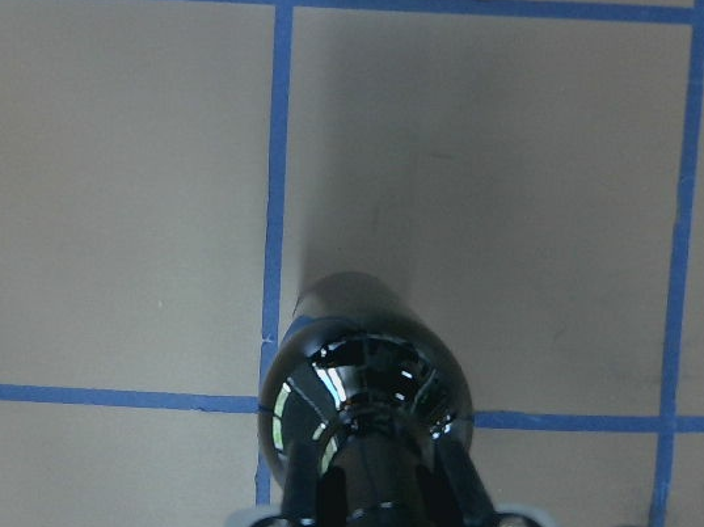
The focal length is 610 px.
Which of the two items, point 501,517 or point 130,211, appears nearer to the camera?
point 501,517

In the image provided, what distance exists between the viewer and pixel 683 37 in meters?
0.35

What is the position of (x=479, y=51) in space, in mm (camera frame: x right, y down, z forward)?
(73, -122, 350)

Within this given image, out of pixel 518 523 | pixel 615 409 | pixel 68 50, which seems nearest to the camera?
pixel 518 523

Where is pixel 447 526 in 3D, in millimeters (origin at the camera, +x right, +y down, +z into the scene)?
(21, 57, 133)

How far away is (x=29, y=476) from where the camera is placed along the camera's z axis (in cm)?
36.1

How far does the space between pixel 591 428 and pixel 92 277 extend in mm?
312

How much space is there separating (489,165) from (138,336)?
230 mm

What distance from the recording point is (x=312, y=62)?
0.35 metres

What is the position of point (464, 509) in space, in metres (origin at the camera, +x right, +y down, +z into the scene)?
(0.023, 0.050, 0.126)

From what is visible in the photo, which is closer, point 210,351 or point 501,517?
point 501,517

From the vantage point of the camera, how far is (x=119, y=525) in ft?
1.20

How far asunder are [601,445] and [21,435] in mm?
350

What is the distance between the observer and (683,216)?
0.36m

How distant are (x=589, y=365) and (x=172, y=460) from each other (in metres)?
0.26

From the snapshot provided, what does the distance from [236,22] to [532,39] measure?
6.70 inches

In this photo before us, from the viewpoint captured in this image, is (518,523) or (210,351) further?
(210,351)

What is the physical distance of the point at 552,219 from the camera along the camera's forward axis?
0.36 meters

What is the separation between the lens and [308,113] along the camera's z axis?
0.35m

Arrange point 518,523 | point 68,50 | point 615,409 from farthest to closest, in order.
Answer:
point 615,409 → point 68,50 → point 518,523

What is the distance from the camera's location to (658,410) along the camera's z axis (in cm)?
37.3

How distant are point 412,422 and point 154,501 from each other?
253mm

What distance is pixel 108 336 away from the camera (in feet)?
1.17
